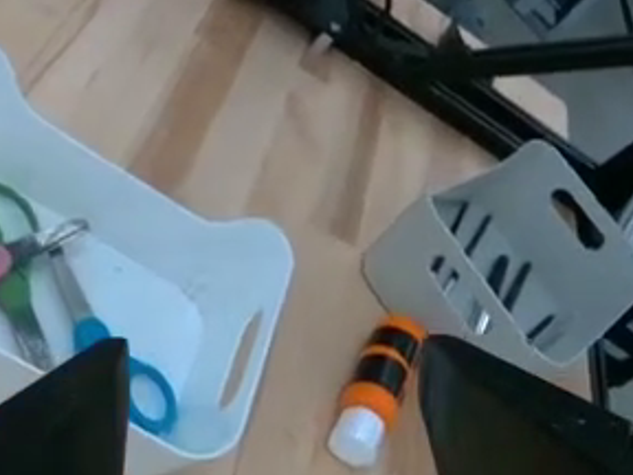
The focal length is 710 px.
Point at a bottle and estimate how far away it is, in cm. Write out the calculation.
Location: (372, 399)
Edges: (351, 378), (401, 402)
Span in the image = √((401 - 351)² + (402 - 378)²) = 55 px
Actual span ≈ 3.1 cm
Depth = focal length × actual span / span in the image = 710 × 3.1 / 55 = 40.0 cm
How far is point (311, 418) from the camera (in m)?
0.418
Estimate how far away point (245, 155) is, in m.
0.511
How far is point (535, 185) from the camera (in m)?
0.571
